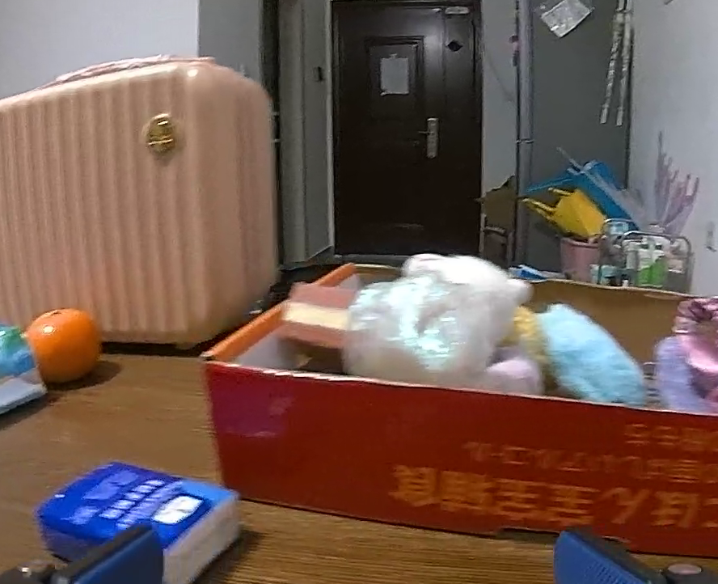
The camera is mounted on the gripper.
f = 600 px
Quick one: depth of point 111,404? I need it in centimetres. Just the number.
39.0

Quick one: depth of point 609,62? I need it in centimetres. Just the number.
266.1

Quick one: depth of point 487,75? I need it in centimetres. Just the number.
446.0

Quick one: depth of point 544,577? I need it in centimetres. Just the number.
21.5

Quick one: depth of point 630,0? I need it in centimetres. Just the number.
253.8

Quick one: depth of point 217,377? I need it in centimetres. Just the number.
26.0

Could you estimate how far point 447,582 is from the camera? I need it in centimetres. Just the number.
21.6

